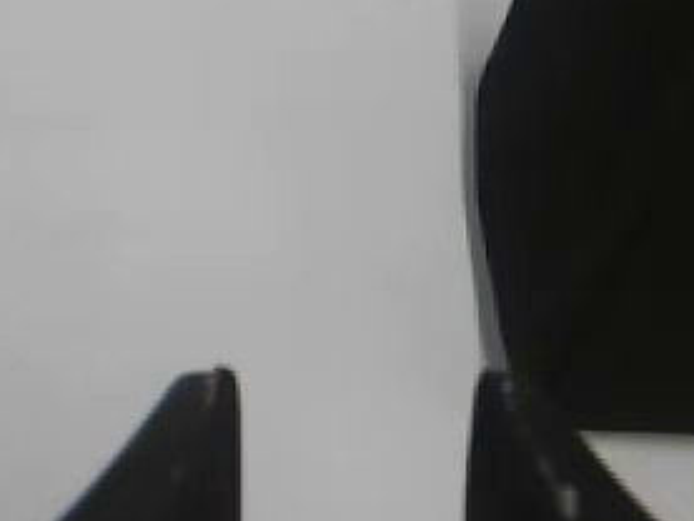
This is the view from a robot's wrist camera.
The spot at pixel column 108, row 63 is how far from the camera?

about 0.505 meters

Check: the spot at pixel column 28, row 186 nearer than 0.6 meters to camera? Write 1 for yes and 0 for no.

1

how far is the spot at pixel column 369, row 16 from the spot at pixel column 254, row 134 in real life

about 0.088 meters

